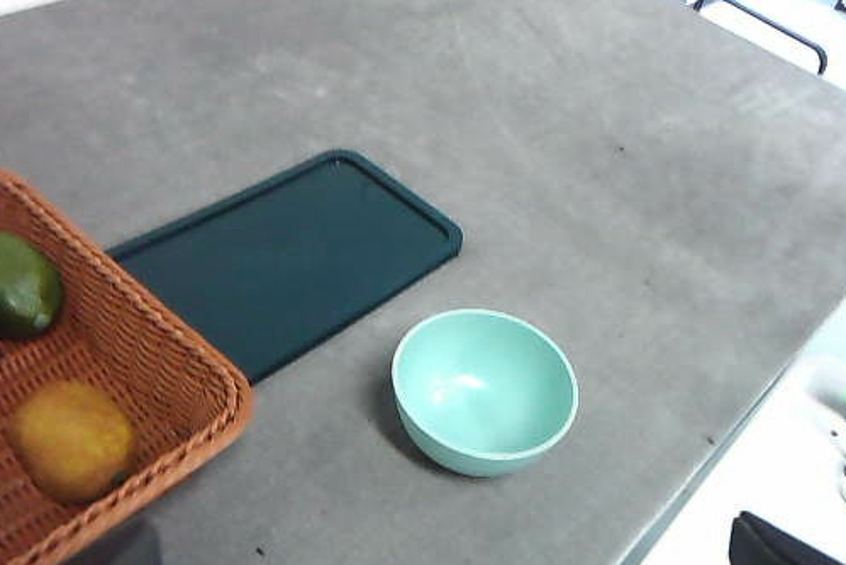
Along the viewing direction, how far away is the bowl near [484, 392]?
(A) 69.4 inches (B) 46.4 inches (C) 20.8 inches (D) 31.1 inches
C
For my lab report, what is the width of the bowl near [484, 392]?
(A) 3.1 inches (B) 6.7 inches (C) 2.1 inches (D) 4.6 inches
D
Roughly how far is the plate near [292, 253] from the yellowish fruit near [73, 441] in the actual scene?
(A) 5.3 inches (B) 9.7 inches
B
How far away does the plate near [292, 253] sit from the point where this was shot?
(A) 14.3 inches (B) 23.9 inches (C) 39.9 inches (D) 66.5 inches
B
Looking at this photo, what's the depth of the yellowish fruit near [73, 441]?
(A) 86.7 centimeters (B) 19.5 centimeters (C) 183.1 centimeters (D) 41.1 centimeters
D
